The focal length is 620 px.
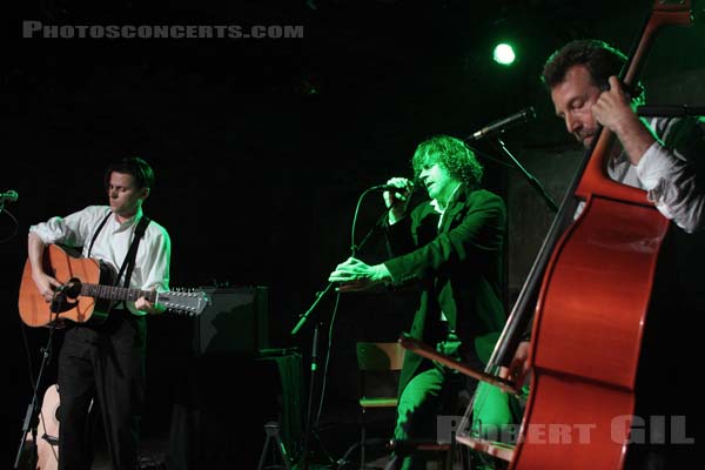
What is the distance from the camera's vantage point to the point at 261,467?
423cm

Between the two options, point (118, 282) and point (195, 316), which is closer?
point (118, 282)

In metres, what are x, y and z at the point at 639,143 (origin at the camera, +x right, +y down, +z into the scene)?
(0.77, -0.24, 1.67)

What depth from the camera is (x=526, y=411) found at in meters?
1.61

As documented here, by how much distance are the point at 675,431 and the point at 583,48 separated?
1208 mm

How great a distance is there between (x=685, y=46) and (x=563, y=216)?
363 centimetres

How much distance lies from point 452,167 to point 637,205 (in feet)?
6.19

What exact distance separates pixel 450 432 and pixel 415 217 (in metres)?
1.32

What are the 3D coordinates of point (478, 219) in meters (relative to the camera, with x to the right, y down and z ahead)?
(0.65, -0.08, 3.20)

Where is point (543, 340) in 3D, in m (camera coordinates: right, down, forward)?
(0.49, 0.27, 1.60)

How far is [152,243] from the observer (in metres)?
4.05

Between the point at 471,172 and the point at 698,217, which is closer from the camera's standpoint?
the point at 698,217

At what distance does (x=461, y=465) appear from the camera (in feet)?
10.5

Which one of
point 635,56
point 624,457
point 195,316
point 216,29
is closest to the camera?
point 624,457

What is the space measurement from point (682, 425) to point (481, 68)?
4763 mm

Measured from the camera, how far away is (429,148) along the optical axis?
11.8 feet

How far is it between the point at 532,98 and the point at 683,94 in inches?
53.2

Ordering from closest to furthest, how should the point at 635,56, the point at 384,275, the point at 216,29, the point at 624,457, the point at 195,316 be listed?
the point at 624,457, the point at 635,56, the point at 384,275, the point at 195,316, the point at 216,29

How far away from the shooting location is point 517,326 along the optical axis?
1.81m

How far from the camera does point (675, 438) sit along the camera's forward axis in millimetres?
1556

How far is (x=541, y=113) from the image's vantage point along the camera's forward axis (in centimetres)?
564

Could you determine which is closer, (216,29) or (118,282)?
(118,282)

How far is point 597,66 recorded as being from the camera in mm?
2004
